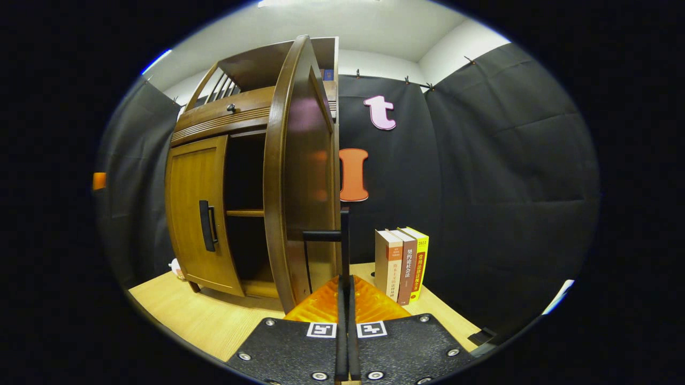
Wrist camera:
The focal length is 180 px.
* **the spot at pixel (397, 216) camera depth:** 97.9 centimeters.
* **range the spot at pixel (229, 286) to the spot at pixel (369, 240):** 78.7 centimeters.
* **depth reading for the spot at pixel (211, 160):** 35.4 centimeters.
